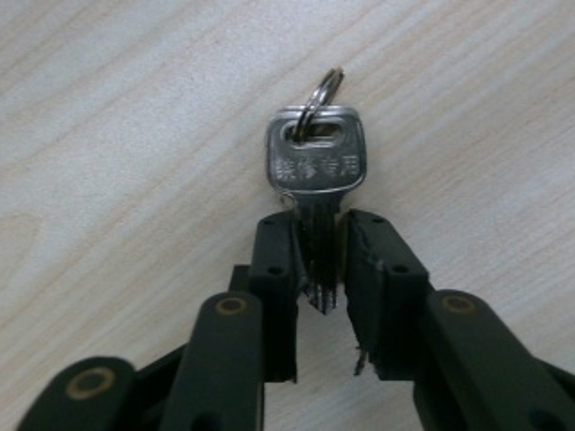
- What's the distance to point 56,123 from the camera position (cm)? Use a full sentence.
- From the lens, point 56,123 is about 10.7 cm away.
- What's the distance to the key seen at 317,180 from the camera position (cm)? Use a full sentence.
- From the lens, the key seen at 317,180 is about 8.8 cm away.
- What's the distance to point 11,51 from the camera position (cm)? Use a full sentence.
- From the lens, point 11,51 is about 10.3 cm away.
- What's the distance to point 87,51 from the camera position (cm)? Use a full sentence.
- From the lens, point 87,51 is about 10.3 cm away.
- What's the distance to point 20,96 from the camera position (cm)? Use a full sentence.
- From the lens, point 20,96 is about 10.5 cm away.
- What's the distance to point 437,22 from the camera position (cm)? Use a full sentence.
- From the lens, point 437,22 is about 10.0 cm away.
